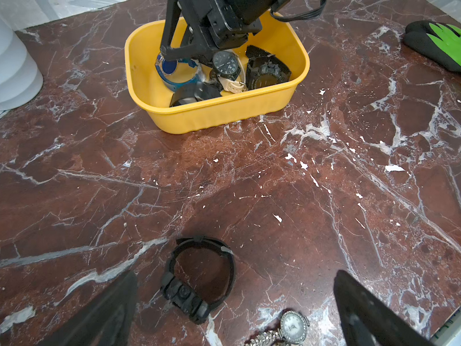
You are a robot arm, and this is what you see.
Q: Is it accurate to tell a viewer of this photo that the small silver watch at 291,333 sits on the left side of the black-strapped watch at 178,292?
A: No
Q: Hand placement for shoving the black-strapped watch at 178,292 toward the gripper: left or right side of it, from the camera's view?
A: Left
